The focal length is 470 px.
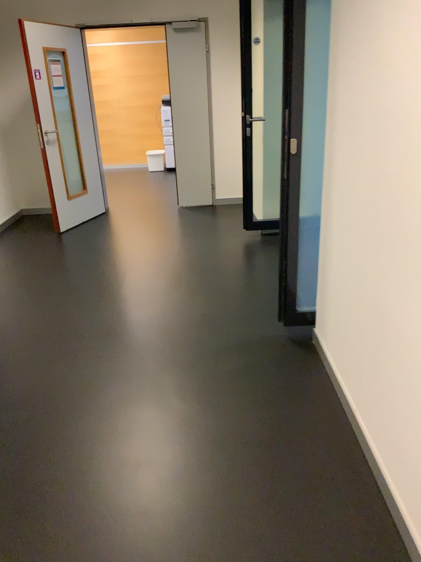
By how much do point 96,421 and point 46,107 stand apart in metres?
3.54

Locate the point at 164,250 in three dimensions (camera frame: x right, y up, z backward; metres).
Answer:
(-0.41, 0.22, -4.25)

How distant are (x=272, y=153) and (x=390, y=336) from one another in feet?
9.13

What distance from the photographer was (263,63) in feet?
12.4

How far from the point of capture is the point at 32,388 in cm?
236

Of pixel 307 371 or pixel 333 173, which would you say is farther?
pixel 307 371

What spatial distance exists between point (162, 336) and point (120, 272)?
3.84 ft

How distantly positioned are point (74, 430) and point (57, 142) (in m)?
3.51

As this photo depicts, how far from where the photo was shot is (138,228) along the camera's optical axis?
498 centimetres

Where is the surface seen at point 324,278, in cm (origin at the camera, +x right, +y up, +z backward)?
(58, -2, -234)

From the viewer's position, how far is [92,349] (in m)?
2.69

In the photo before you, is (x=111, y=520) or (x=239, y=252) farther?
(x=239, y=252)

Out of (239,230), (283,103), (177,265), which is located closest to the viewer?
(283,103)

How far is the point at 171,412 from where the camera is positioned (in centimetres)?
212

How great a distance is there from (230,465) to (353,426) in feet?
1.78

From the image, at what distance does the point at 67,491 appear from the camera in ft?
5.67

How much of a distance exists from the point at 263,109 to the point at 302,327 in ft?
7.00

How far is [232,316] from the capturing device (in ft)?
9.75

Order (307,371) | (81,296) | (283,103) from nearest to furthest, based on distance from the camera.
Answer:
(283,103) < (307,371) < (81,296)

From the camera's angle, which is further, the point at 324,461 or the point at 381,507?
the point at 324,461

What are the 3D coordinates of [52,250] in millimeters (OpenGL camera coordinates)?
(-1500, 235, -4457)

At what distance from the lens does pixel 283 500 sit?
164cm

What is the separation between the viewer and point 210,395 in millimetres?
2229
